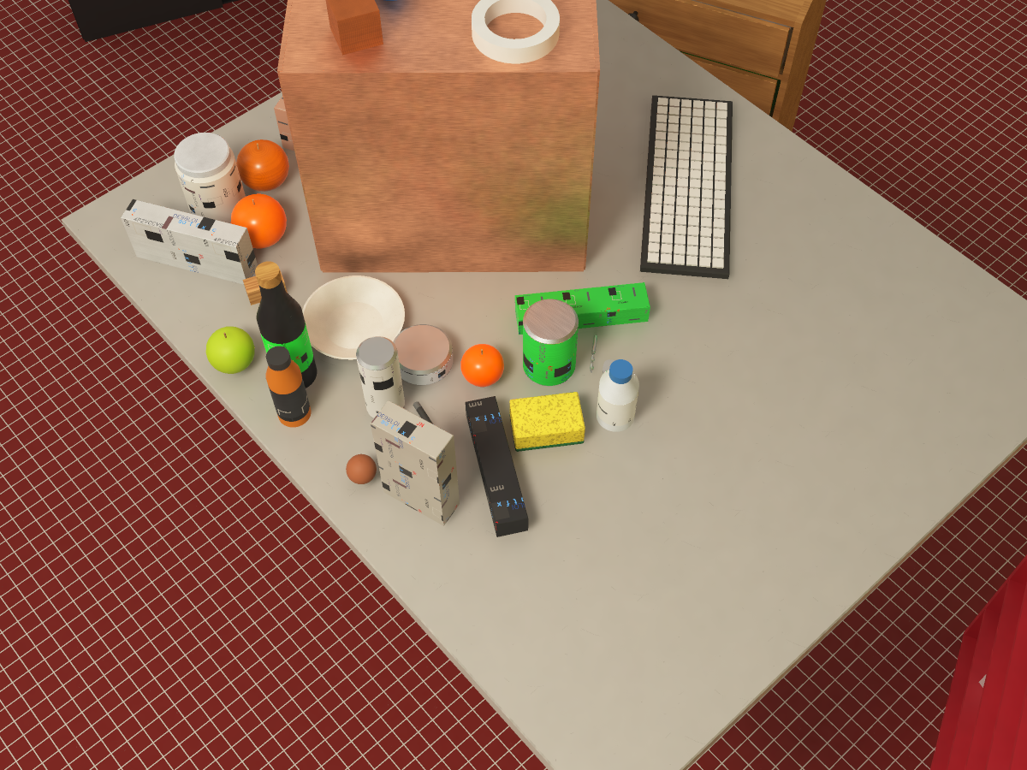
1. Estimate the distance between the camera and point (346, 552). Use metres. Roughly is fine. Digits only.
2.5
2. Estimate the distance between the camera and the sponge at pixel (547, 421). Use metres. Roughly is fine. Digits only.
1.6
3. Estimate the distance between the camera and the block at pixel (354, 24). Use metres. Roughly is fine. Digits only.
1.5
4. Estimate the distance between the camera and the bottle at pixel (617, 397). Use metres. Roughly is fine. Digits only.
1.6
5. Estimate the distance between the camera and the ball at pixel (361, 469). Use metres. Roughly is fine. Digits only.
1.6
